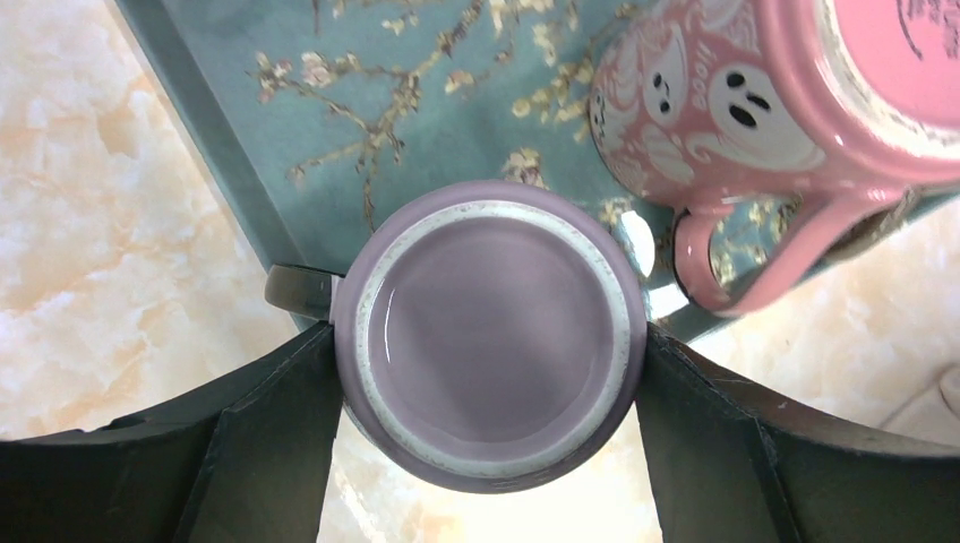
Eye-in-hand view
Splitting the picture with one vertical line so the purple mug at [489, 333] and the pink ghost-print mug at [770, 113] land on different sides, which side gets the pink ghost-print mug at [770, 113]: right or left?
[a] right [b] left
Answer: [a]
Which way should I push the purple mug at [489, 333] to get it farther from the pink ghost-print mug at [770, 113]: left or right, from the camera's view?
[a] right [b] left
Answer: [b]
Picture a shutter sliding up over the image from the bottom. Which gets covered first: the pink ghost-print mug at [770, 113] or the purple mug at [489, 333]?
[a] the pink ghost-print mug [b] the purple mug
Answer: [b]
